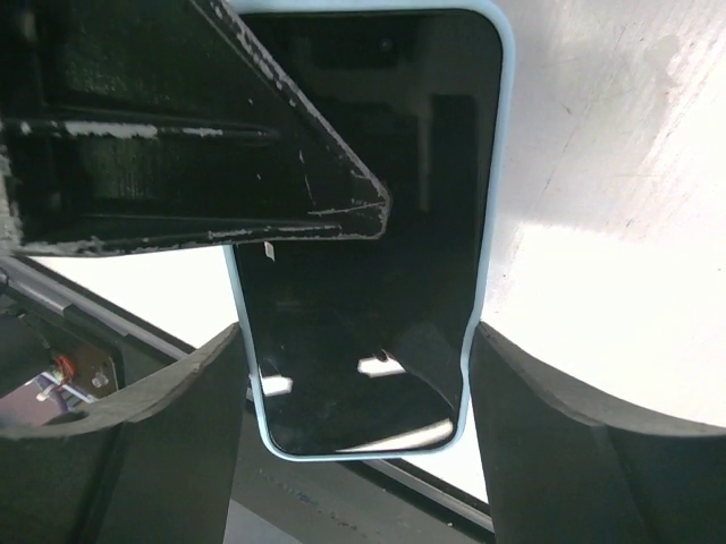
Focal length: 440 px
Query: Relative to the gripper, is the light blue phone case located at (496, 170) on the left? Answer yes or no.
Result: no
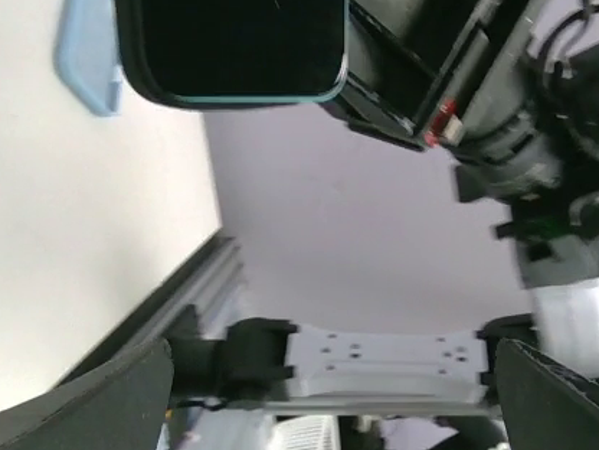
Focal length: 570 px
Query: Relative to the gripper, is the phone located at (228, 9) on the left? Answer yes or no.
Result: yes
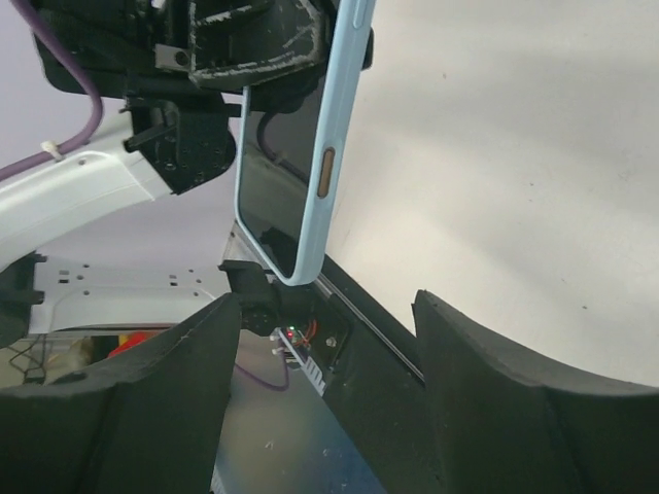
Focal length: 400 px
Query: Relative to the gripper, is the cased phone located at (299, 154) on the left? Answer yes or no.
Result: yes
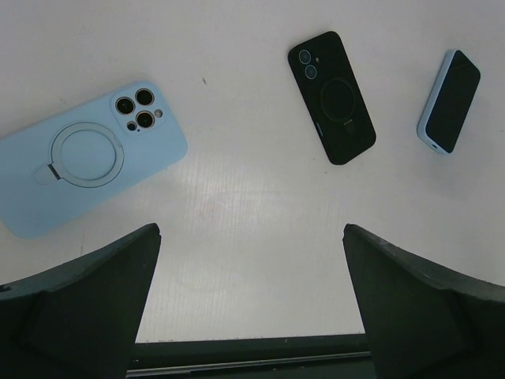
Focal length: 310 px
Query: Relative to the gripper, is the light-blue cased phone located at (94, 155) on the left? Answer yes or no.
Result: yes
